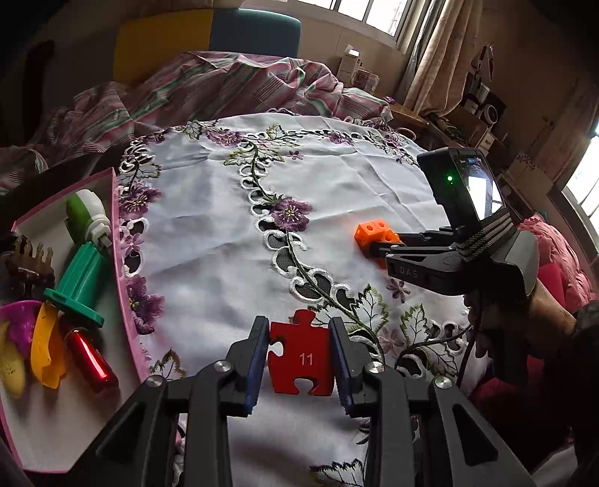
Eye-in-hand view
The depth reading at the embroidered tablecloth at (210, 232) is twenty-two centimetres.
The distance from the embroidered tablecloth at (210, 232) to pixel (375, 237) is eighteen centimetres.
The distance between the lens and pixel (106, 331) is thirteen centimetres.
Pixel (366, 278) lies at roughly twenty-three centimetres from the camera.
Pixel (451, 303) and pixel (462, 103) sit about two hundred twenty-five centimetres from each other.
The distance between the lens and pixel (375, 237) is twenty-five centimetres.
